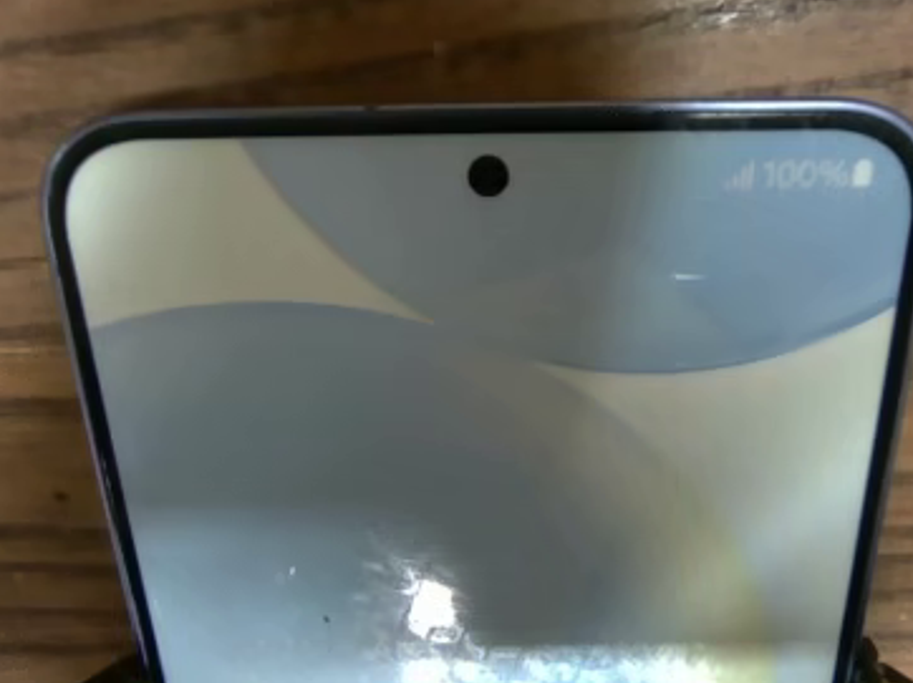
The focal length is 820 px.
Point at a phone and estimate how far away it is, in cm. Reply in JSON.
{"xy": [495, 341], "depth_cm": 7.3}
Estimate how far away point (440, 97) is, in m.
0.072
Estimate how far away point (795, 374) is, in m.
0.075
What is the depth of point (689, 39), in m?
0.071
